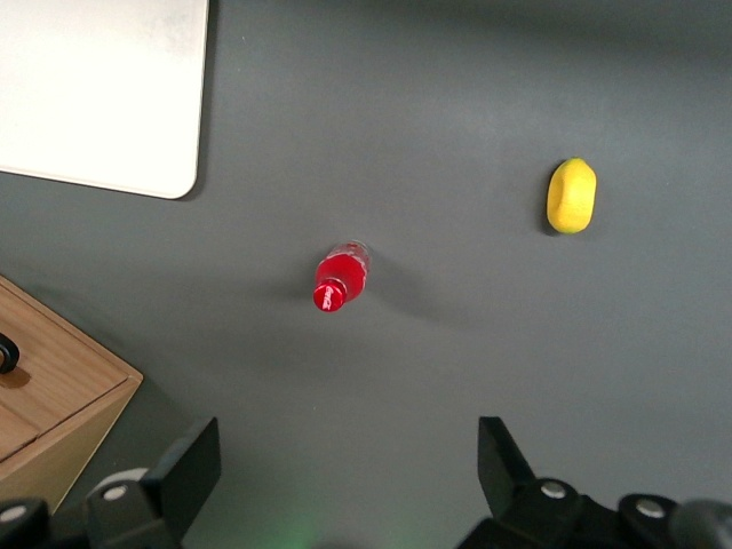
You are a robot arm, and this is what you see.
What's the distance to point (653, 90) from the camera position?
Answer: ~511 mm
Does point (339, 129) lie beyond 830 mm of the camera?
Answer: no
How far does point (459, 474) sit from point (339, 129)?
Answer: ~500 mm
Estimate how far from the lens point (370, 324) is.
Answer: ~590 mm
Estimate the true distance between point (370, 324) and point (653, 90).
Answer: ~443 mm
